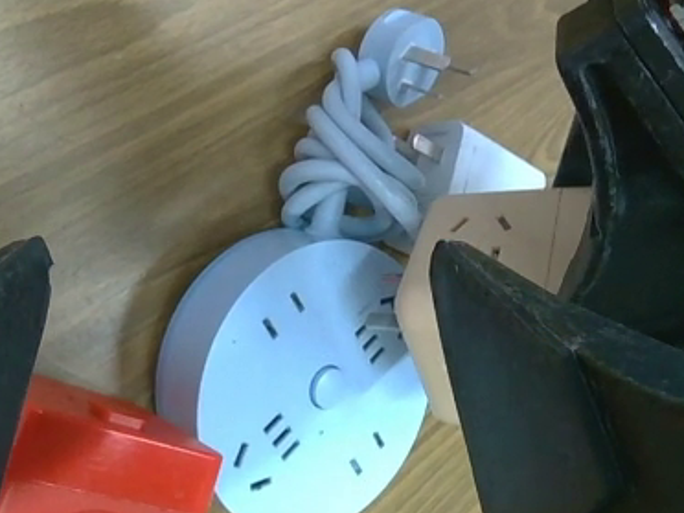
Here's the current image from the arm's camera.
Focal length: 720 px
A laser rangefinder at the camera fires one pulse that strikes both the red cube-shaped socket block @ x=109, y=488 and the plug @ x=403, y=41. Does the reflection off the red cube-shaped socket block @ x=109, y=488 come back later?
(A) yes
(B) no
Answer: (B)
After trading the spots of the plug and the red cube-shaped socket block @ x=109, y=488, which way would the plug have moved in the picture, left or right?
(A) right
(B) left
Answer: (B)
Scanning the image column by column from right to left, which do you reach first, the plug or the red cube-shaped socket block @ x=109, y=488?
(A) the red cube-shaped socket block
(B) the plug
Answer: (B)
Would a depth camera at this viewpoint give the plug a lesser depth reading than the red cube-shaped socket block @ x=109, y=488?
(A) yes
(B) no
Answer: (B)
